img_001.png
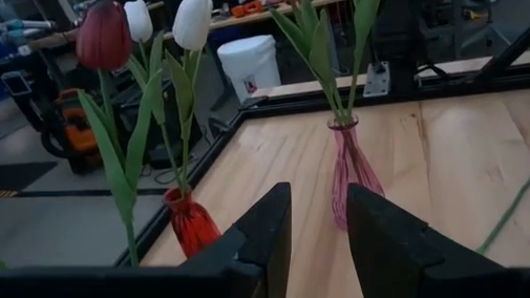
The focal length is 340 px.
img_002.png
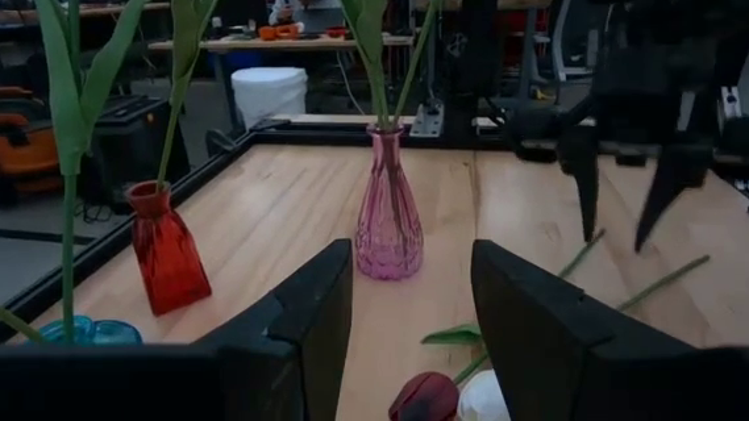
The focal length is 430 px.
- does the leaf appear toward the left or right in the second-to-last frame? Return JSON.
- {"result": "left"}
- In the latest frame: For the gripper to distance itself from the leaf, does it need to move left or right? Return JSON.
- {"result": "right"}
